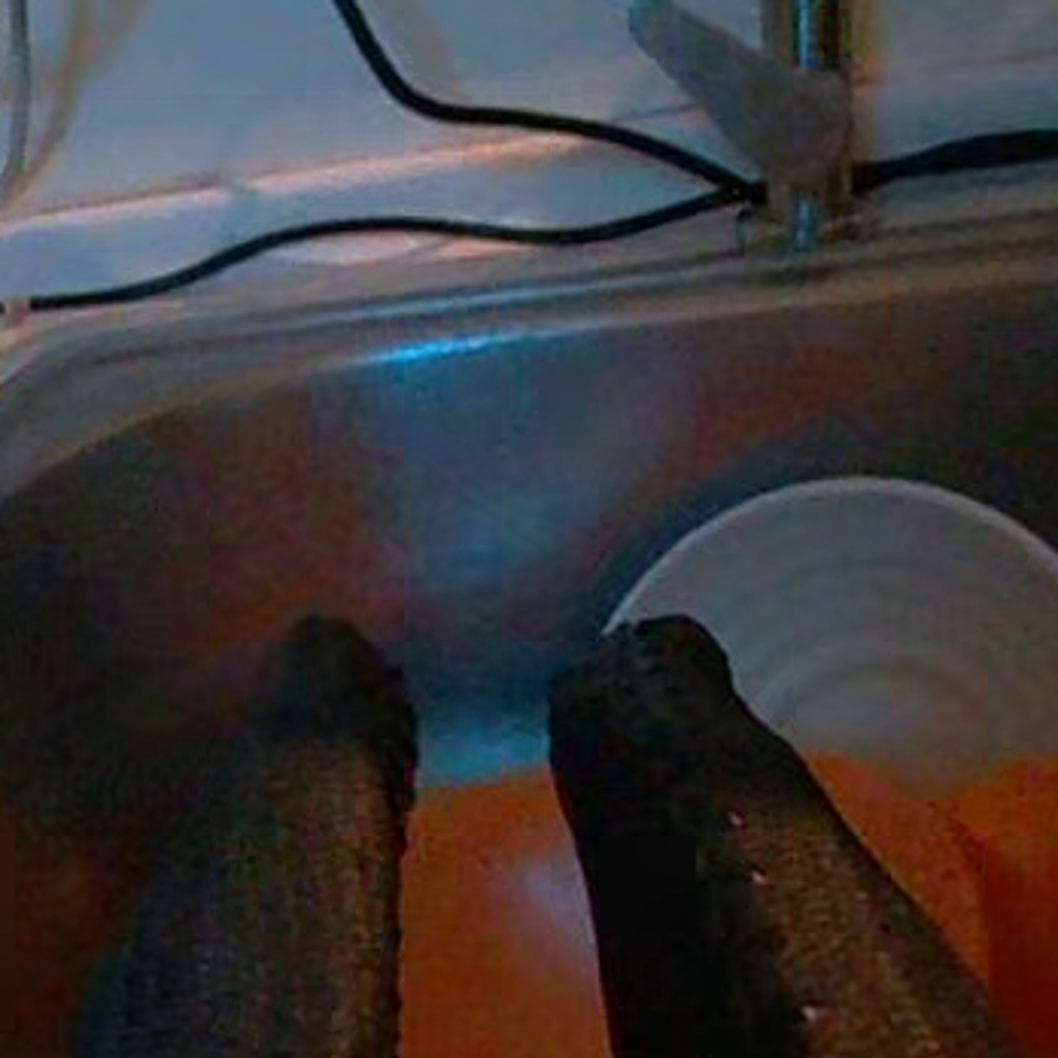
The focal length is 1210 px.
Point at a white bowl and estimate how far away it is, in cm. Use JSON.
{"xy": [901, 630], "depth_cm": 36.2}
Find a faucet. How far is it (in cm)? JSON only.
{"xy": [779, 104], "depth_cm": 35.8}
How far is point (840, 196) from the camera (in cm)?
39.2
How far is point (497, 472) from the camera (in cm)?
41.0
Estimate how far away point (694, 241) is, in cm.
42.6
